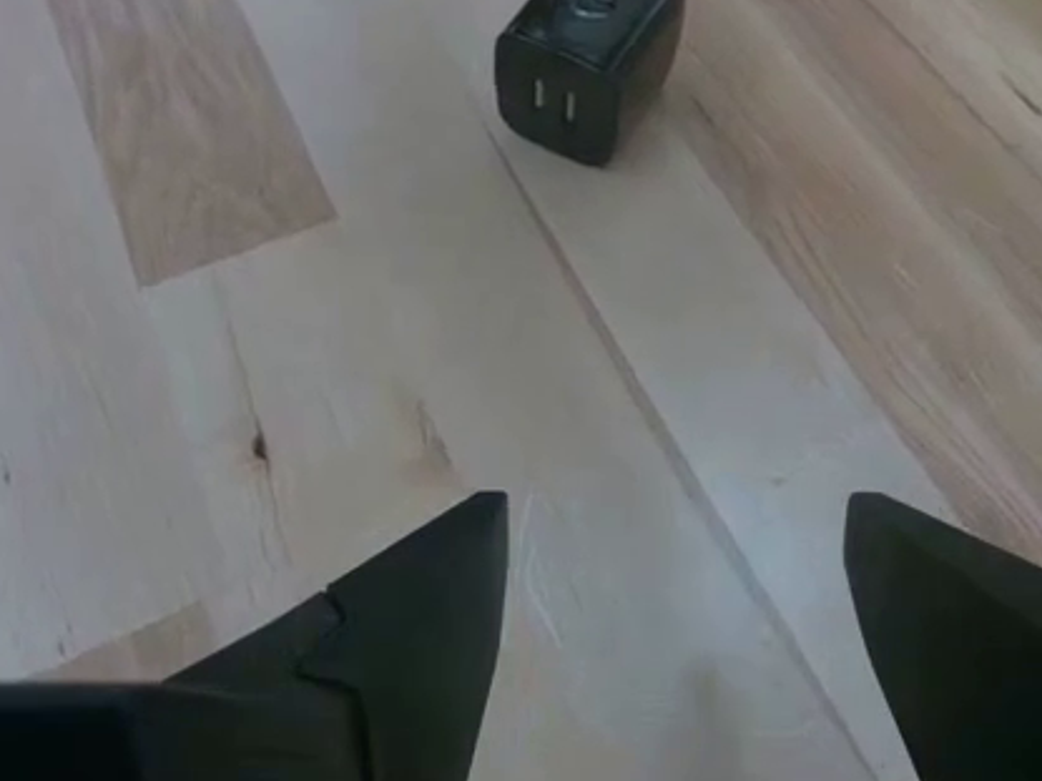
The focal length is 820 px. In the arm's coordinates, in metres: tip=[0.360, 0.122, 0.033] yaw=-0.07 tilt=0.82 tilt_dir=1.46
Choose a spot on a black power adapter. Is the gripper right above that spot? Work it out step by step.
Black power adapter: at (586, 48)
Where the gripper would land: (645, 598)
Error right in the image: about -0.014 m
Error up in the image: about 0.113 m
Image right, in the arm's axes = (cos(yaw), sin(yaw)) = (cos(-0.07), sin(-0.07)) = (0.998, -0.070)
Image up, in the arm's axes = (-sin(yaw), cos(yaw)) = (0.070, 0.998)
Move = error right * image right + error up * image up = -0.014 * (0.998, -0.070) + 0.113 * (0.070, 0.998) = (-0.006, 0.114) m
Goal = tip + move = (0.360, 0.122) + (-0.006, 0.114) = (0.354, 0.236) m
Distance to move = sqrt((-0.006)^2 + 0.114^2) = 0.114 m
Lined up (within 0.02 m)? 0.114 >= 0.02, so no
